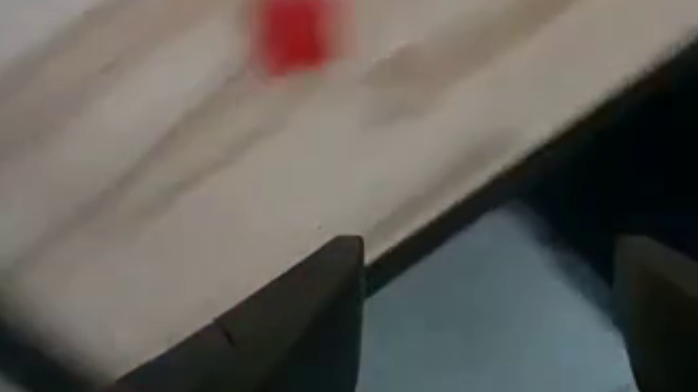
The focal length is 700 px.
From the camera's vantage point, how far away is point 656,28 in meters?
0.351

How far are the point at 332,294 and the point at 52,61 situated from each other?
234 millimetres

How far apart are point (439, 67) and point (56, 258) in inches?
7.62

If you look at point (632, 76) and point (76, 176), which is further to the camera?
point (632, 76)

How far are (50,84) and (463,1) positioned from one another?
0.178 meters

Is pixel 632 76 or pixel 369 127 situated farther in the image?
pixel 632 76

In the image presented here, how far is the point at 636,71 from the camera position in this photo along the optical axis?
0.363 m

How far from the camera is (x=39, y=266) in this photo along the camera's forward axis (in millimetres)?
326

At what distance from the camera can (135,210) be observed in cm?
32.4

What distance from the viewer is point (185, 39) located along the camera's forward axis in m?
0.288

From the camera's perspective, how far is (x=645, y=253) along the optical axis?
0.308ft

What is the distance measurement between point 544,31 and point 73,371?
0.934 feet

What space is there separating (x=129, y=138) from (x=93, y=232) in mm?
49

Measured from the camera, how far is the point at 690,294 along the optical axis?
0.260 ft

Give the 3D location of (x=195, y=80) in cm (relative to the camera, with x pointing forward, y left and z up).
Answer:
(29.9, 6.4, 4.9)

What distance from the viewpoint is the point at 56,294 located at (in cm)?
33.6

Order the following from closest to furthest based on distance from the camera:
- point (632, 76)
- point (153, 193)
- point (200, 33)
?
point (200, 33)
point (153, 193)
point (632, 76)

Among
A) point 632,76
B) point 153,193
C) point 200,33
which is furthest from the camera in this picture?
point 632,76

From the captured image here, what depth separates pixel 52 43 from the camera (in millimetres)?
276

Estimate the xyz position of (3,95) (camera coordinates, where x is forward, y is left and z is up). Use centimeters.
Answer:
(28.2, 13.2, 4.0)

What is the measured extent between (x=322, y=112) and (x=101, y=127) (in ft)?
0.307

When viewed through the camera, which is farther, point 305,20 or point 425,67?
point 425,67

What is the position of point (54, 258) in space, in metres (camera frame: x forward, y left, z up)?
(0.326, 0.129, -0.026)
